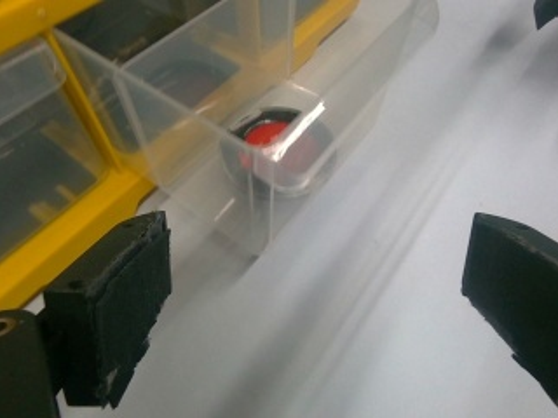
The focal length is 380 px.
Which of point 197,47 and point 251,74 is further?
point 251,74

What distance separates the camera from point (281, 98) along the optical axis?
0.283 meters

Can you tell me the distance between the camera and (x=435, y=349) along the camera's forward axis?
0.600ft

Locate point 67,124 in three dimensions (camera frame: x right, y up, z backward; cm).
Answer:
(-9.5, 3.8, -17.0)

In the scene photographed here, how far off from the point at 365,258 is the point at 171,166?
0.374 feet

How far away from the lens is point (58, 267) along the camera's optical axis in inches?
7.49

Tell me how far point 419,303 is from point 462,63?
0.218 metres

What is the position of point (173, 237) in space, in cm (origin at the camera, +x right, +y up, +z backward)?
(-6.0, -1.6, -21.6)

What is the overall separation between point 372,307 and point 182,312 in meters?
0.097

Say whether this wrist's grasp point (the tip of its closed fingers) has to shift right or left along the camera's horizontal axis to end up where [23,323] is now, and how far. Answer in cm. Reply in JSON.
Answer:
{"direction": "left", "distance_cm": 5.3}

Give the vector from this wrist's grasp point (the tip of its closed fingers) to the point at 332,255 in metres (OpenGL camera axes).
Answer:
(0.018, -0.018, -0.098)

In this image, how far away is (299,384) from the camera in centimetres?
17.4

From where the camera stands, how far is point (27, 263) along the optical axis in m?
0.179

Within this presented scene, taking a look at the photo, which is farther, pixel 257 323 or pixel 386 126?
pixel 386 126

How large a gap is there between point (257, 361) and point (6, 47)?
6.27 inches

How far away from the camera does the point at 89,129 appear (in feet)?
0.588

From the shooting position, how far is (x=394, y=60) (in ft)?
0.502

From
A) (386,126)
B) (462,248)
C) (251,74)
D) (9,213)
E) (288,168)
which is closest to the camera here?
(288,168)

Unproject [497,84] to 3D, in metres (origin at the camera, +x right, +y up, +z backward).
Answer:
(0.172, 0.098, -0.293)

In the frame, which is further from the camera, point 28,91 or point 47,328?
point 28,91

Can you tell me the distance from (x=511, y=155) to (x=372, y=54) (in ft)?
0.538

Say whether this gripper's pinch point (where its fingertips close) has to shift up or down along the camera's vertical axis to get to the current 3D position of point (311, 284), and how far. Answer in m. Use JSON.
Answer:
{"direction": "down", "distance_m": 0.033}

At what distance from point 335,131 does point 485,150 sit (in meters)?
0.172

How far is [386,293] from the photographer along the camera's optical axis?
7.83 inches

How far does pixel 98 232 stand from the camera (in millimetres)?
202

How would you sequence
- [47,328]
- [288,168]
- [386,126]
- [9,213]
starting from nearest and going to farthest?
[47,328] < [288,168] < [9,213] < [386,126]

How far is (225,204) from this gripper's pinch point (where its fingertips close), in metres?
0.063
